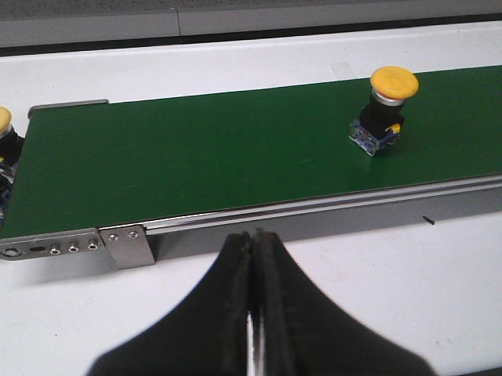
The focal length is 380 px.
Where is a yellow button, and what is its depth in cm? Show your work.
Pixel: (394, 82)
Edge pixels: (371, 75), (417, 90)
Size in the image = √((417 − 371)² + (90 − 75)²) = 48 px
Real size ≈ 3.8 cm
Depth = focal length × real size / size in the image = 380 × 3.8 / 48 = 30.1 cm
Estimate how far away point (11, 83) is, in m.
0.52
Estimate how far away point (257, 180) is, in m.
0.34
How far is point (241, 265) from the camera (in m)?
0.10
